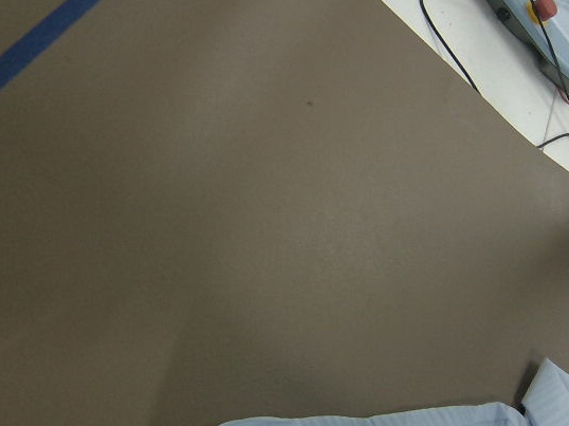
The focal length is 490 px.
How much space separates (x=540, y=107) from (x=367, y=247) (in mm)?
445

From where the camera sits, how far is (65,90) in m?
0.219

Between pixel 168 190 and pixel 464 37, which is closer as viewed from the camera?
pixel 168 190

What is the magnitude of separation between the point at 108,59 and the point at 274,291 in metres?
0.136

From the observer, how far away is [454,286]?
300mm

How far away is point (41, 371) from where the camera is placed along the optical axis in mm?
184

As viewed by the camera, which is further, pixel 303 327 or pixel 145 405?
pixel 303 327

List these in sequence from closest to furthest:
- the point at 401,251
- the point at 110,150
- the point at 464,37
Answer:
the point at 110,150, the point at 401,251, the point at 464,37

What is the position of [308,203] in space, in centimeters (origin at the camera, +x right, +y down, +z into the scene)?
(1.3, -0.5, 26.5)

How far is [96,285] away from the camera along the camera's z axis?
0.663 ft

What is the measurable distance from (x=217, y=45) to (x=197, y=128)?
5.2 cm

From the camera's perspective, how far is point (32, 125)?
0.683ft

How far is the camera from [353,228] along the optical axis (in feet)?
0.903

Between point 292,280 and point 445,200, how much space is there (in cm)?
13.1

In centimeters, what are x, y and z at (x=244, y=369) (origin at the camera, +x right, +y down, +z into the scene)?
(-1.8, 7.1, 22.2)

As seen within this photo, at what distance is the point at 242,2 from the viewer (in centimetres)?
28.3

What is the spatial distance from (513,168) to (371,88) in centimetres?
13.1

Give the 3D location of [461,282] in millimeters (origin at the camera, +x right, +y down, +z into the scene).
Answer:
(110, 43, 304)

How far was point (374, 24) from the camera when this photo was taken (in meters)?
0.334

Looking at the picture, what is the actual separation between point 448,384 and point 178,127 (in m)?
0.203

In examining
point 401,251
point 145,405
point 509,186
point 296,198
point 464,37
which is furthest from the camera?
point 464,37

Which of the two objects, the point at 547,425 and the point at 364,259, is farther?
the point at 547,425

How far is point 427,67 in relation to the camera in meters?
0.349
